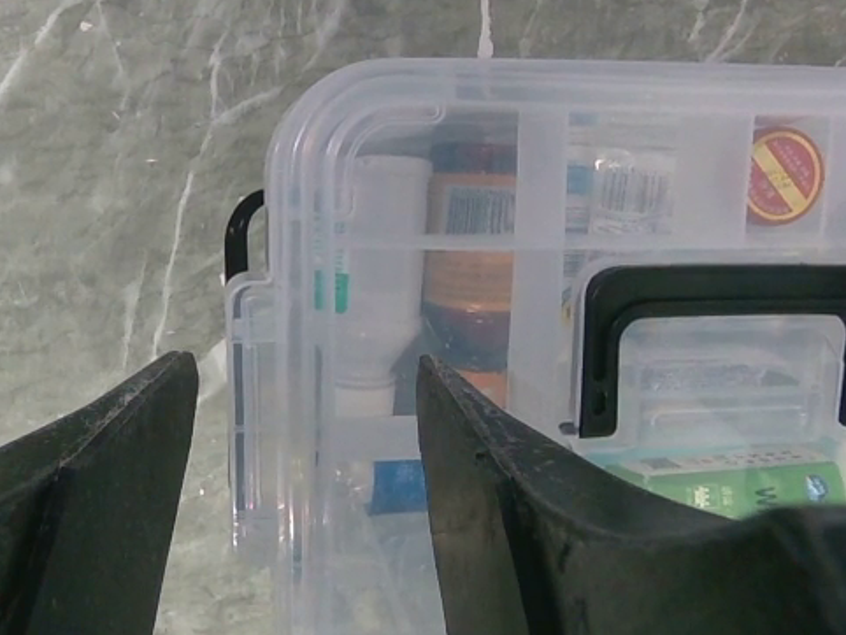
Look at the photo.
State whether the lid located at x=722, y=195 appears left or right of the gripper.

Right.

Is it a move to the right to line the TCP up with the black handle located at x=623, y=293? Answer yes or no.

Yes.

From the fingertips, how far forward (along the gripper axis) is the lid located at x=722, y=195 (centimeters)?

~3.7 centimeters.

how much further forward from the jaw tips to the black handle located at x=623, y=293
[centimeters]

~1.8 centimeters.

